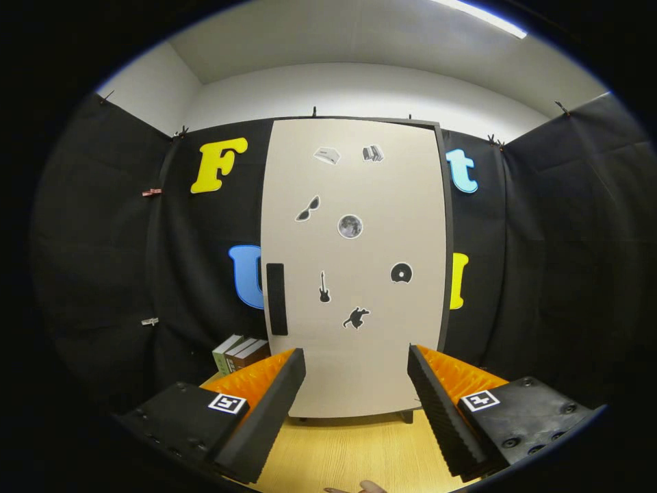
Q1. With the square black-and-white fiducial tag at 228,403 as zero, what's the depth of the black disc at 401,272 (cm)?
A1. 29.8 cm

Q2. Depth estimate for the black vertical rectangular handle at 276,299, please. Measure in cm.
A2. 36.1 cm

Q3. Check which of the black guitar at 323,290 and point 243,387 is farther from the camera.
A3. The black guitar at 323,290

Q4. Depth estimate for the round grey moon at 350,226, please. Measure in cm.
A4. 36.8 cm

Q5. Identify whichever of point 441,393 and point 211,205 lies farther from the camera.
A5. Point 211,205

Q6. At what distance from the camera does point 269,287 appear (cm)?
A6. 36.2 cm

Q7. Looking at this photo, is point 489,132 or point 407,266 farther from where the picture was taken?
A7. Point 489,132

